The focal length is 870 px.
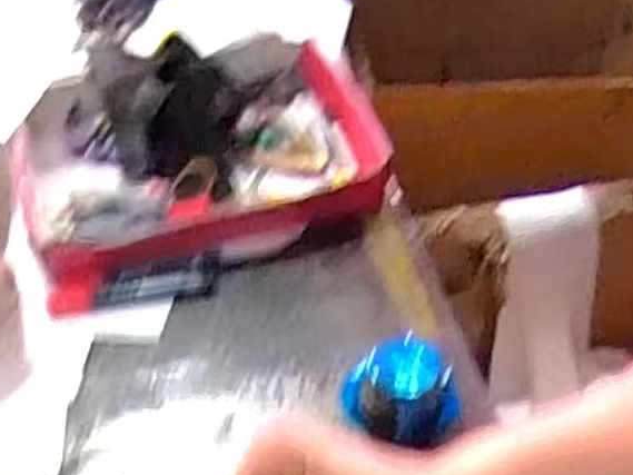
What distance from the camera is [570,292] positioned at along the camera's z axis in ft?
4.08

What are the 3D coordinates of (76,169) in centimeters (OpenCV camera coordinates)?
(-21.6, -6.1, 77.2)

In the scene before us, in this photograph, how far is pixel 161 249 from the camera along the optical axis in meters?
0.71

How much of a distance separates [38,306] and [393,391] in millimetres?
292

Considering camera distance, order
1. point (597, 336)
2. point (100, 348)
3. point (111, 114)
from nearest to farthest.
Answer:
point (100, 348)
point (111, 114)
point (597, 336)

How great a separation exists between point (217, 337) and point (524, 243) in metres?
0.59

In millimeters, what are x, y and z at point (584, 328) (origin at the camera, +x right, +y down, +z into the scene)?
(397, 136, 1308)

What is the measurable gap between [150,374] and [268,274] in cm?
13.4

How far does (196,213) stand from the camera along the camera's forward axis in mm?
746

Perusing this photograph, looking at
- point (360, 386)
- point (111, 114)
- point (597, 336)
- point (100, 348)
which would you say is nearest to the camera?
point (360, 386)

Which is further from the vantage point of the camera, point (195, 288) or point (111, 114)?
point (111, 114)

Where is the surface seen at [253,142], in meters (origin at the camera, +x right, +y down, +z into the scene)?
(-0.061, -0.090, 0.828)

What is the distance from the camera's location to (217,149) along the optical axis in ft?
2.64

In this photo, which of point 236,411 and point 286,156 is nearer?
point 236,411

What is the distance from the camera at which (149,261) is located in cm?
70.2

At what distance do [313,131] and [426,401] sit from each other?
351mm

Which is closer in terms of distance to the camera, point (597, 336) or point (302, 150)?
point (302, 150)

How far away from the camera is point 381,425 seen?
583 mm

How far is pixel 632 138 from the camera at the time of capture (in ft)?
4.60

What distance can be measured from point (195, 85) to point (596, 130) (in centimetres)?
75.6

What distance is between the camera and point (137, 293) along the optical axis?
0.69 m

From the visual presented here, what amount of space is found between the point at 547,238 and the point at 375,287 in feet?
1.66

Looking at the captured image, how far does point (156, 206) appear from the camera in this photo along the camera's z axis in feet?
2.45
